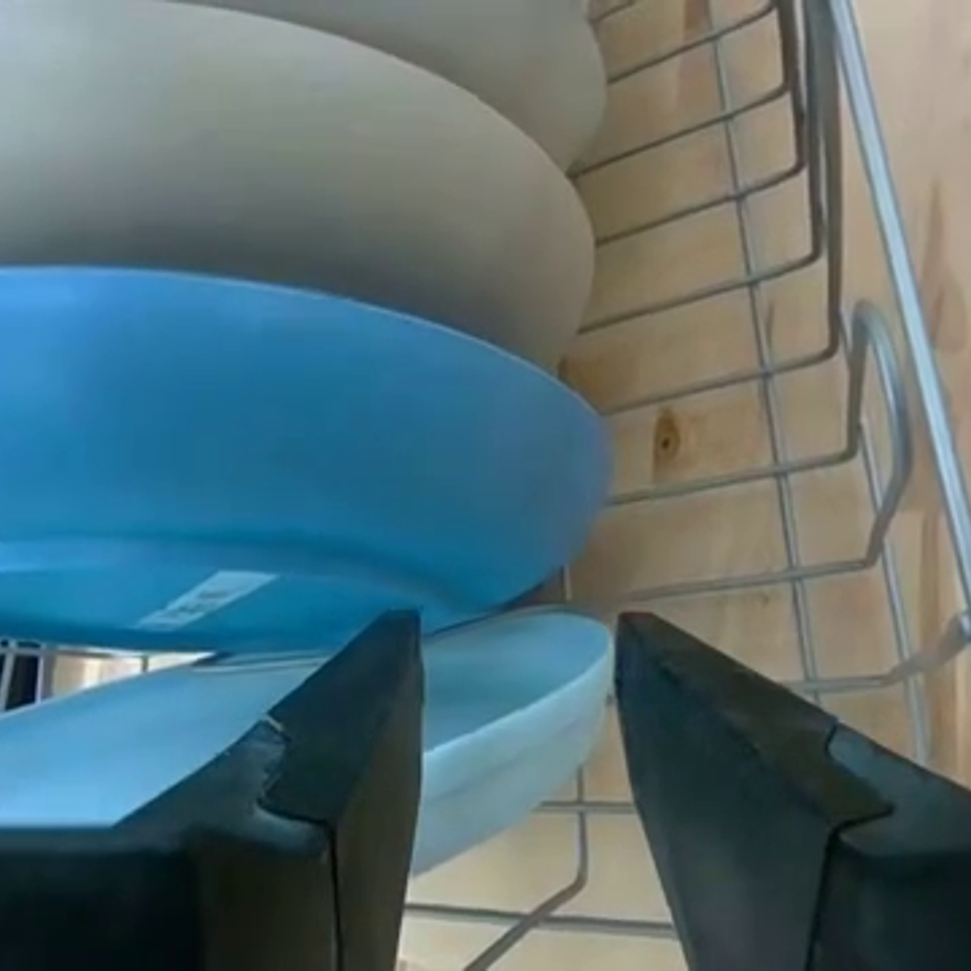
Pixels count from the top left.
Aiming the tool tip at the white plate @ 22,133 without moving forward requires 7.5 cm left and 6.2 cm up.
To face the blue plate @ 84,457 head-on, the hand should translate 6.4 cm left and 1.6 cm up.
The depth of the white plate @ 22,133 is 13.4 cm.
